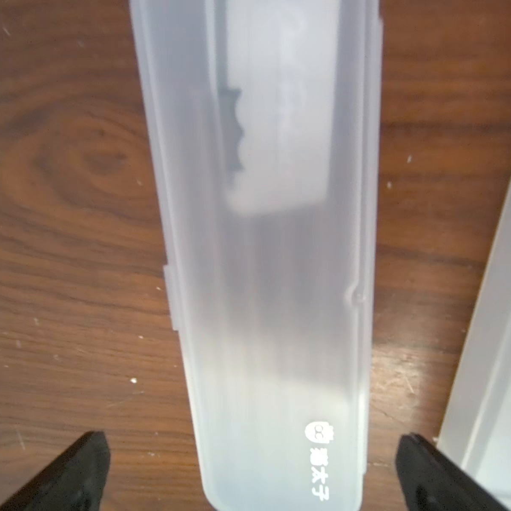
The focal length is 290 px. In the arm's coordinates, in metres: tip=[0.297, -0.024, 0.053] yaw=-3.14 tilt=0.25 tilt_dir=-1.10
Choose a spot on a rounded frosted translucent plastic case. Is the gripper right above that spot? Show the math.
Rounded frosted translucent plastic case: pixel (265, 221)
Where the gripper would land: (265, 364)
Gap right in the image ≈ 0.000 m
Gap up in the image ≈ 0.063 m
Image right, in the arm's axes = (cos(yaw), sin(yaw)) = (cos(-3.14), sin(-3.14)) = (-1.000, -0.002)
Image up, in the arm's axes = (-sin(yaw), cos(yaw)) = (0.002, -1.000)
Move = gap right × image right + gap up × image up = 0.000 × (-1.000, -0.002) + 0.063 × (0.002, -1.000) = (0.000, -0.063) m
New position = tip + move = (0.297, -0.024) + (0.000, -0.063) = (0.297, -0.087) m
Distance to move = √(0.000² + (-0.063)²) = 0.063 m
Lined up (within 0.02 m)? 0.063 ≥ 0.02, so no
